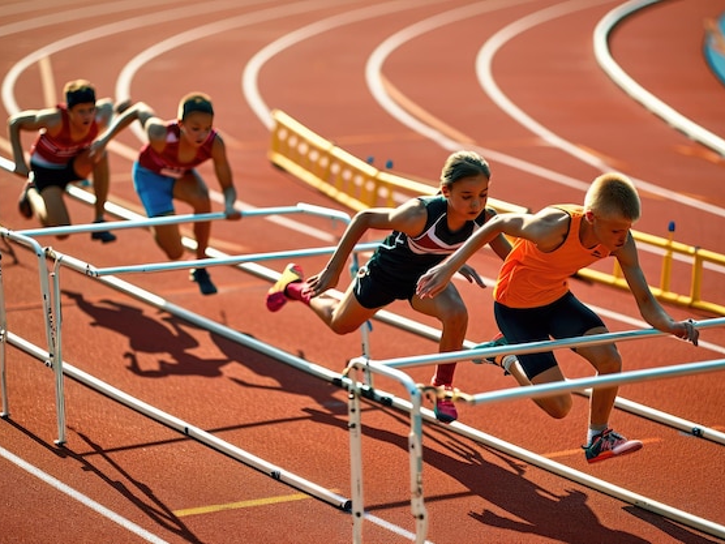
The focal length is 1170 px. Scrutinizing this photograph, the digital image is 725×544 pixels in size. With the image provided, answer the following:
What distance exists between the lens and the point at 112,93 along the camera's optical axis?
1927cm

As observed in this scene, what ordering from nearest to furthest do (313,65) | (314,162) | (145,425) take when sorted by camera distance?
(145,425)
(314,162)
(313,65)

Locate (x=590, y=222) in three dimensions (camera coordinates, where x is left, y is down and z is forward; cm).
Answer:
(-126, -27, 645)

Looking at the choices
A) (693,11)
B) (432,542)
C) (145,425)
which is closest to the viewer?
(432,542)

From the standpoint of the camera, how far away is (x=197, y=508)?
280 inches

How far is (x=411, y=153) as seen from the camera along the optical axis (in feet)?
53.3

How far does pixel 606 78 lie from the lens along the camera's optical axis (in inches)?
799

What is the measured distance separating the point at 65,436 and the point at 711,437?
4.31m

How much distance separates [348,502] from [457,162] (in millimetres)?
2156

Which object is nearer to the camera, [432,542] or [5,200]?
[432,542]

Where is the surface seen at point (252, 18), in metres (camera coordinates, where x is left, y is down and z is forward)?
(2.46, -5.64, 26.02)

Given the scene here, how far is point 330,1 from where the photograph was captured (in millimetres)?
28219

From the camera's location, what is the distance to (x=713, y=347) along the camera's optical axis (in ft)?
33.8

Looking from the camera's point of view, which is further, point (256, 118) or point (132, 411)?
point (256, 118)

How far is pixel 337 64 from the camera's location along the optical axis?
21.6 m

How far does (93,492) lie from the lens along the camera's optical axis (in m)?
7.27

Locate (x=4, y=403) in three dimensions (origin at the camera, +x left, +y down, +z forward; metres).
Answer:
(2.54, 0.93, 8.27)

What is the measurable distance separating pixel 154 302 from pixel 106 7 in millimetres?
18455

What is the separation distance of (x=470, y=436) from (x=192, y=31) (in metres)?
18.0

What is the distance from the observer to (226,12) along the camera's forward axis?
87.5 feet

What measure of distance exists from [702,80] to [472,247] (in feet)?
50.4

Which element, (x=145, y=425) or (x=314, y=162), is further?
(x=314, y=162)

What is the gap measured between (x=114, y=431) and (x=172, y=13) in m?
19.7
